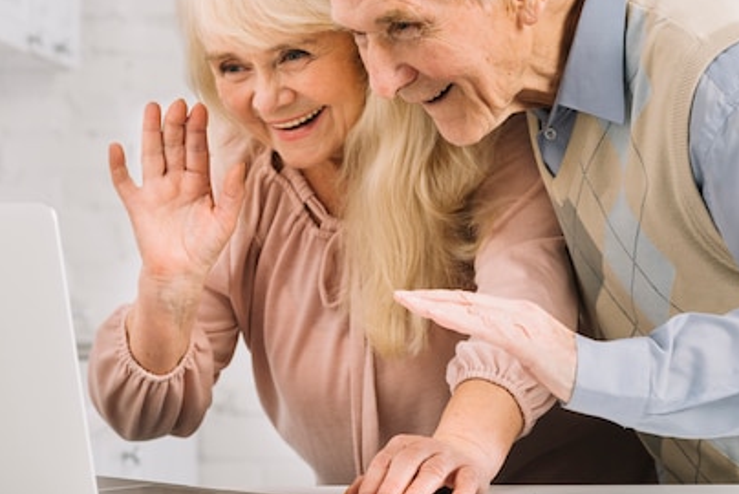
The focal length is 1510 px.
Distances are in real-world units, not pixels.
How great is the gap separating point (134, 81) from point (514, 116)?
7.09 feet

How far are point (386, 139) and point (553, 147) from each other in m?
0.22

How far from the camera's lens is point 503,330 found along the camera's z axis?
4.05 feet

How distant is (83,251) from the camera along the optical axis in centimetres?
377

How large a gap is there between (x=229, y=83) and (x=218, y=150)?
0.60 ft

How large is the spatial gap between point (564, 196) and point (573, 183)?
0.9 inches

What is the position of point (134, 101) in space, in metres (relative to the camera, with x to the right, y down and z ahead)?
(-0.59, -0.37, 3.77)

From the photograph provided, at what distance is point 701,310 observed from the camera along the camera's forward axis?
4.98 feet

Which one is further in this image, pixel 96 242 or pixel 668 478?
pixel 96 242

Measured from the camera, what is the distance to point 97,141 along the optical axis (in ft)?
12.4

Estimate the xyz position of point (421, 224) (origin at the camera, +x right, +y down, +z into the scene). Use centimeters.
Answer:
(6, -3, 175)

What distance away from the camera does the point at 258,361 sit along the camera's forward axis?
1.97 meters

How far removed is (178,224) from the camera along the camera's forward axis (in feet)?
5.75

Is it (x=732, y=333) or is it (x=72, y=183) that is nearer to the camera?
(x=732, y=333)

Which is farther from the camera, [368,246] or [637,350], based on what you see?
[368,246]

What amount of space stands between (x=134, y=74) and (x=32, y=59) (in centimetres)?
28

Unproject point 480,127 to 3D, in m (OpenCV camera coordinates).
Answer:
(0.11, -0.12, 1.57)

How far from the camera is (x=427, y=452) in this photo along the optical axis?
136 centimetres

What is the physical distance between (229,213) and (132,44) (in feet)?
6.95

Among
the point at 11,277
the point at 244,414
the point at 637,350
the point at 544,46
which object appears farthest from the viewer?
the point at 244,414

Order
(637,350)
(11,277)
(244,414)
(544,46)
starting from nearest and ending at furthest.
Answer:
1. (11,277)
2. (637,350)
3. (544,46)
4. (244,414)

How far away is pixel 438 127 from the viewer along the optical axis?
160 cm

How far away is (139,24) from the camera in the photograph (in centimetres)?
377
